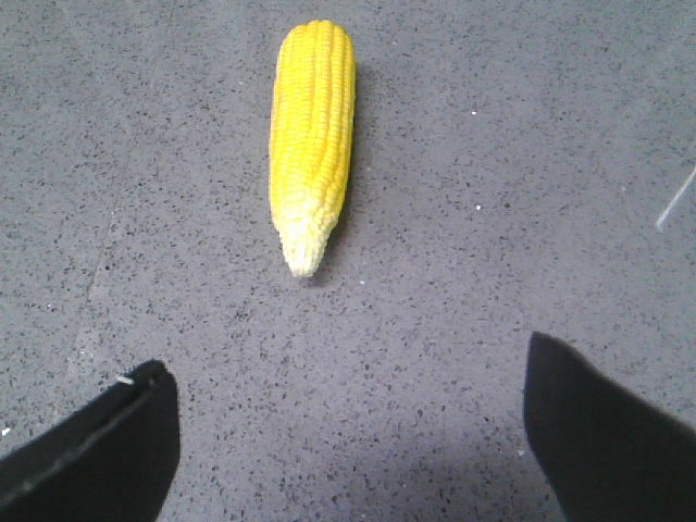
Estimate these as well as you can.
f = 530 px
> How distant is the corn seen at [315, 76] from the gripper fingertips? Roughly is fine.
Approx. 25 centimeters
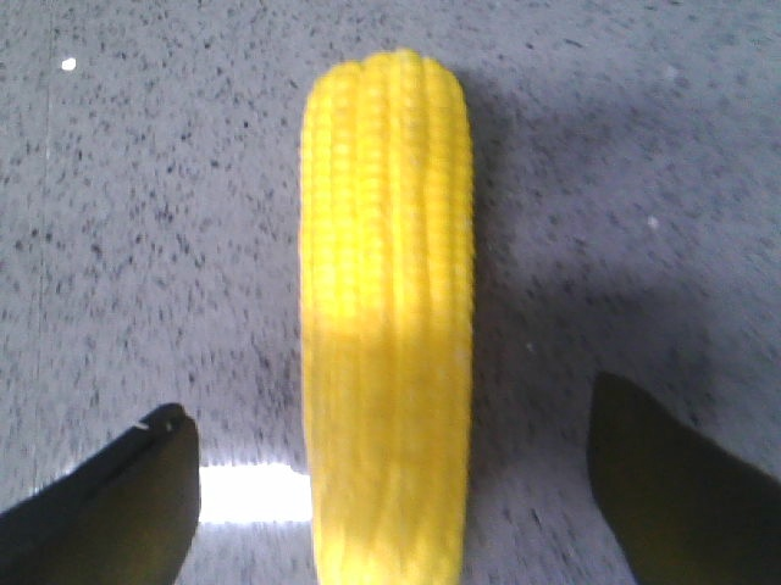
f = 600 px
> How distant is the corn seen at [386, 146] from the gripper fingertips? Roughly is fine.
Approx. 8 centimeters
